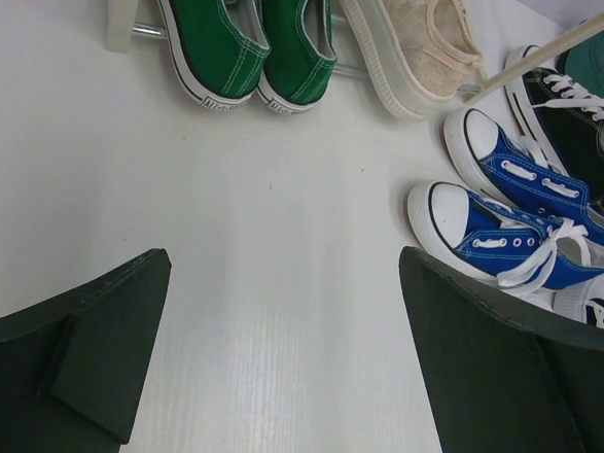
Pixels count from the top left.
(1) Is the gripper located left or right of the blue sneaker at column 513, row 172 in the camera view?
Solution: left
(2) Which lateral direction in the image, right or left, should the beige sneaker at column 403, row 10 be shifted to align with the gripper?
Solution: left
(3) To get the blue sneaker at column 513, row 172 to the beige sneaker at column 403, row 10, which way does it have to go in the frame: down or up?
Solution: up
(4) If the camera-carrying gripper advances 5.6 inches, do the fingertips travel past the point even with the blue sneaker at column 513, row 172? Write 1 for yes and 0 for no.
Solution: 0
